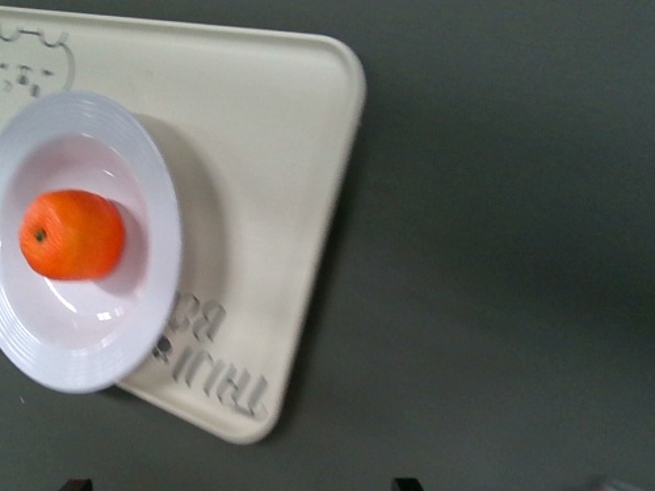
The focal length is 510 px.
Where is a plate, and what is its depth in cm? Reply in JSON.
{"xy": [76, 335], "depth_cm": 40.7}
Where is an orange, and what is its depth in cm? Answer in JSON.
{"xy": [71, 229], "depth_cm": 34.8}
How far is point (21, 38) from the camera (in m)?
0.436
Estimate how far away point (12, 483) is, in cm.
48.5
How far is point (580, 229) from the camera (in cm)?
26.2
